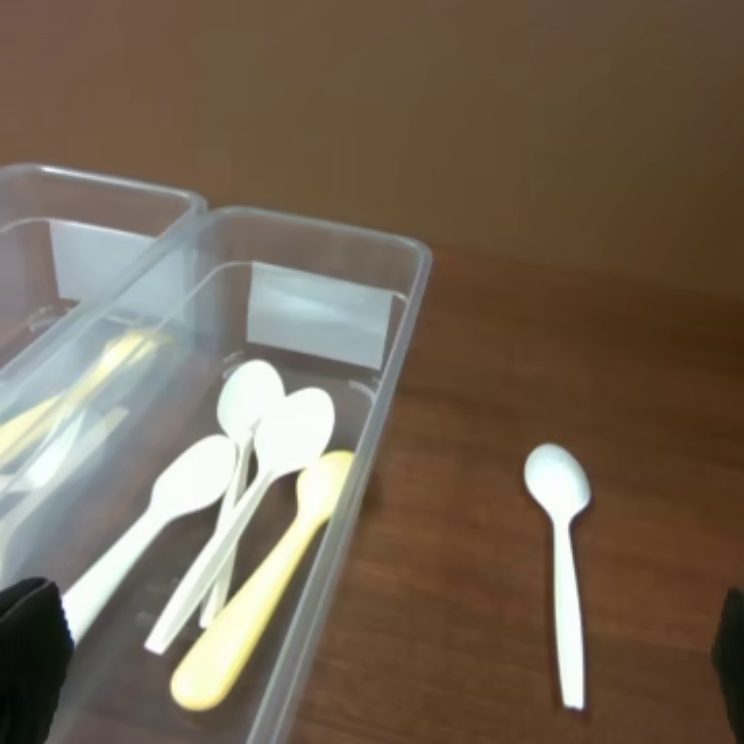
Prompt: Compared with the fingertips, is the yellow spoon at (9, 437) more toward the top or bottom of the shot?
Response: The yellow spoon at (9, 437) is nearer the top of the shot than the fingertips.

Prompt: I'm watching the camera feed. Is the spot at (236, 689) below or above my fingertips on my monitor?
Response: The spot at (236, 689) appears below the fingertips in the image.

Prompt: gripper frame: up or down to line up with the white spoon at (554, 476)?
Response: You'd move down.

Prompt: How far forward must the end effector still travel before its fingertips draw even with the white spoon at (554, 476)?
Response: Close to 24.9cm.

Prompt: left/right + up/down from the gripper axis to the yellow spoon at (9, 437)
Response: Shift 18.1cm to the left and 8.9cm down.

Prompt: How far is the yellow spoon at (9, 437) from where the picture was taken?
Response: Close to 31.5cm.

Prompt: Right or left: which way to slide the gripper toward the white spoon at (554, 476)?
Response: Right, as far as I can tell.

